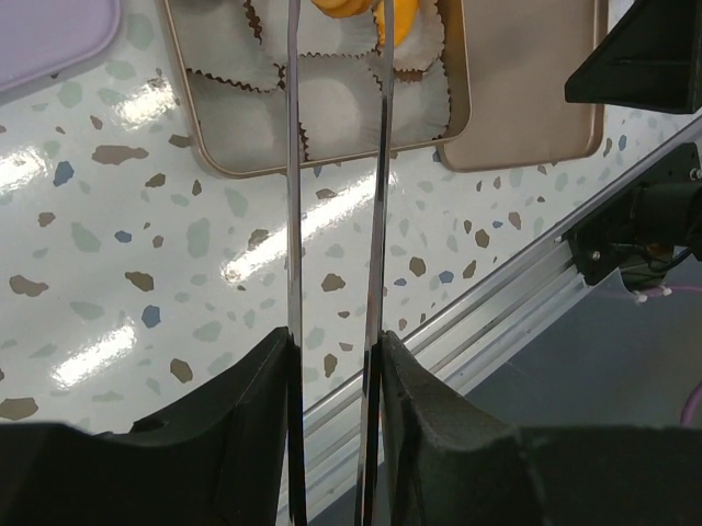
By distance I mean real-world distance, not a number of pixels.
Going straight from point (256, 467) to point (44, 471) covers 61 mm.
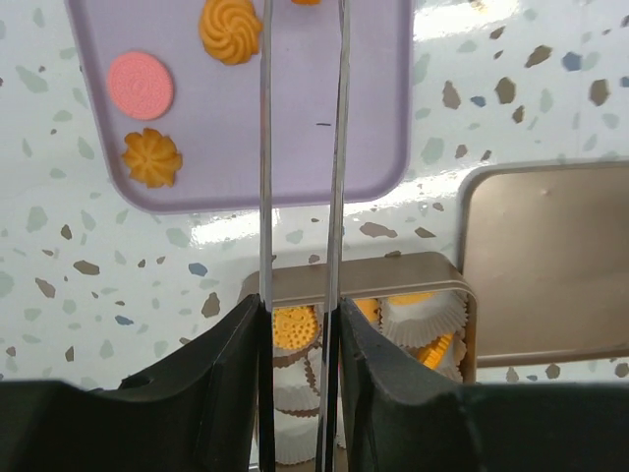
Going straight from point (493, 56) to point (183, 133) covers 230 mm.
